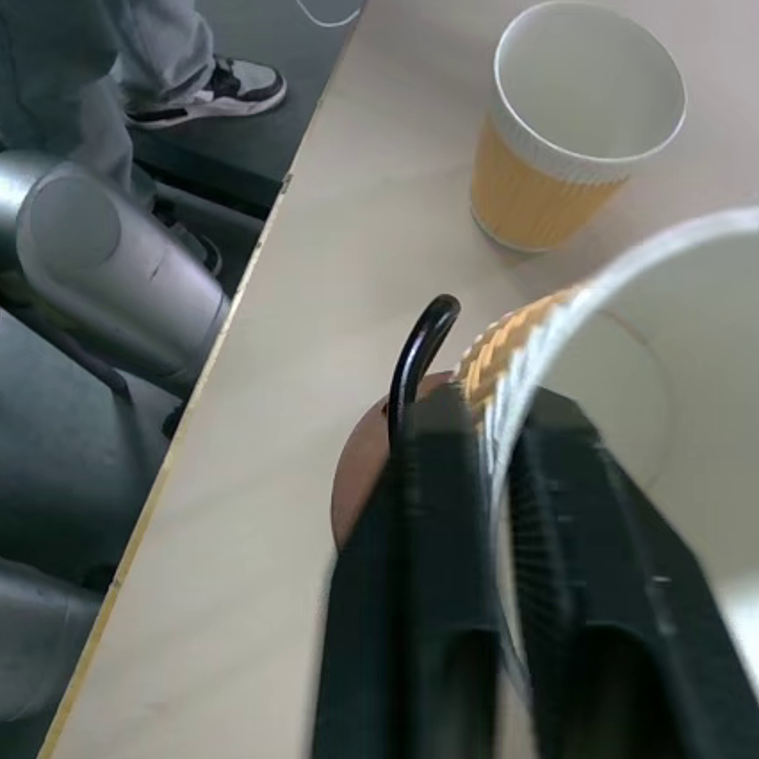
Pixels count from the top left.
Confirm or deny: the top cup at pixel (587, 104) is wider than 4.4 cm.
Yep.
